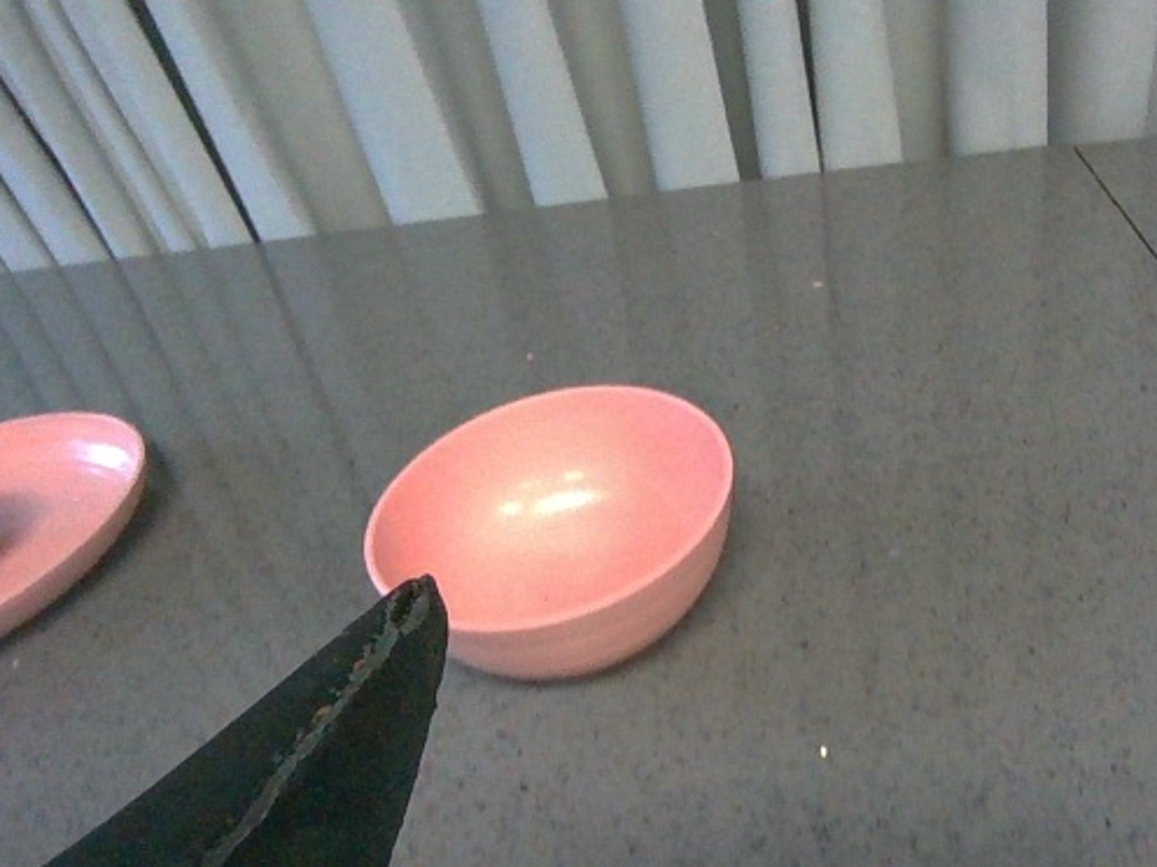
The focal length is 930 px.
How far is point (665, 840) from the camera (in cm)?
27.8
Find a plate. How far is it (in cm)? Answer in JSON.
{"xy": [59, 476], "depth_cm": 49.2}
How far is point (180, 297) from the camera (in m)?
0.693
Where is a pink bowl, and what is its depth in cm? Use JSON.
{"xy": [563, 516], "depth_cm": 39.8}
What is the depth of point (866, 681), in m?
0.315
